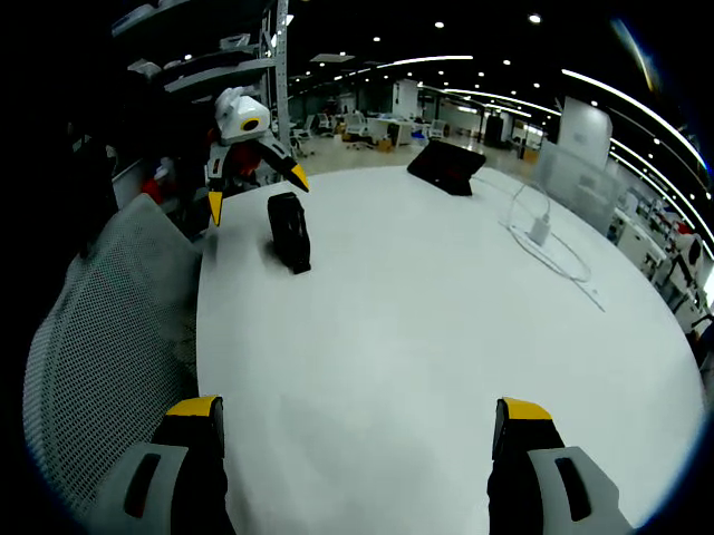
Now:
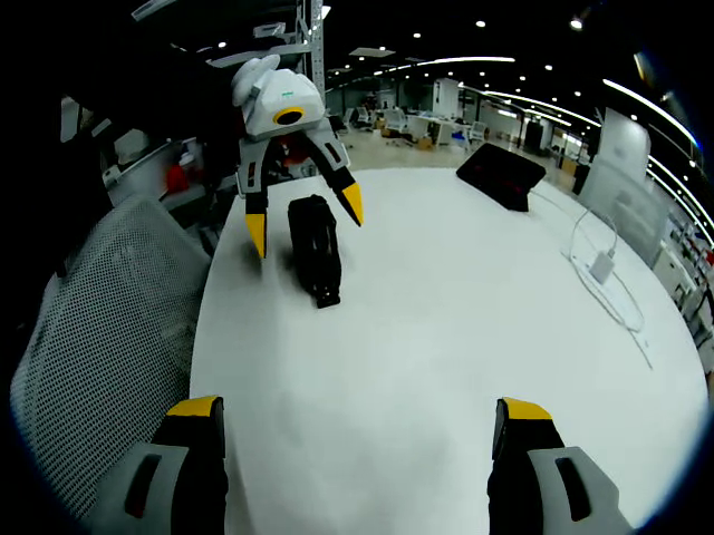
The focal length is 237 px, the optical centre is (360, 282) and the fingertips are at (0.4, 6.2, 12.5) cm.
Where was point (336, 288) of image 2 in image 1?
[307, 257]
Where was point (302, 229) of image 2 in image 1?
[280, 217]
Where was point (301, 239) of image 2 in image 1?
[280, 225]
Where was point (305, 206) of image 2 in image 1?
[280, 199]
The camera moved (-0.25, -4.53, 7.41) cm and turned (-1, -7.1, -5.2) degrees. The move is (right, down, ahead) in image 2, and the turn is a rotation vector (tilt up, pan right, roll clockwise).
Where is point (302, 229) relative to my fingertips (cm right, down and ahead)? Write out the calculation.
Same point in image 1: (280, 217)
Lens distortion: too large to triangulate
Depth ≈ 23.8 cm
Right of the camera ≈ -6.0 cm
Down from the camera ≈ -5.6 cm
From the fingertips = (right, down, depth) - fingertips = (-6.0, -5.6, 23.8) - (0.4, 6.2, 12.5) = (-6.4, -11.8, 11.3) cm
Between the fingers? no
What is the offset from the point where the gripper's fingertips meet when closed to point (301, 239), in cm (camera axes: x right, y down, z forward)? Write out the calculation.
Same point in image 1: (280, 225)
Lens distortion: too large to triangulate
Depth ≈ 23.9 cm
Right of the camera ≈ -6.1 cm
Down from the camera ≈ -4.6 cm
From the fingertips = (right, down, depth) - fingertips = (-6.1, -4.6, 23.9) - (0.4, 6.2, 12.5) = (-6.5, -10.8, 11.4) cm
Between the fingers? no
